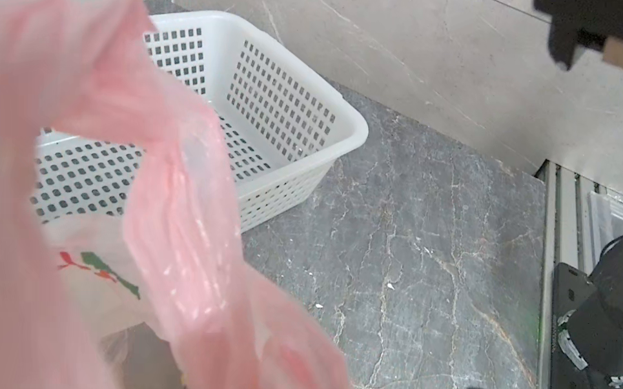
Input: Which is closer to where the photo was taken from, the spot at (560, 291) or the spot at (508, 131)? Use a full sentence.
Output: Of the spot at (560, 291) and the spot at (508, 131), the one in front from the camera's view is the spot at (560, 291).
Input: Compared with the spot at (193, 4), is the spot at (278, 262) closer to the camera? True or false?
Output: true
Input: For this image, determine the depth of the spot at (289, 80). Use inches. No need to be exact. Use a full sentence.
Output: Along the camera's viewing axis, the spot at (289, 80) is 20 inches out.
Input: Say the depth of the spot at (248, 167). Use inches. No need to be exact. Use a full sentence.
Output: Looking through the camera, the spot at (248, 167) is about 20 inches away.
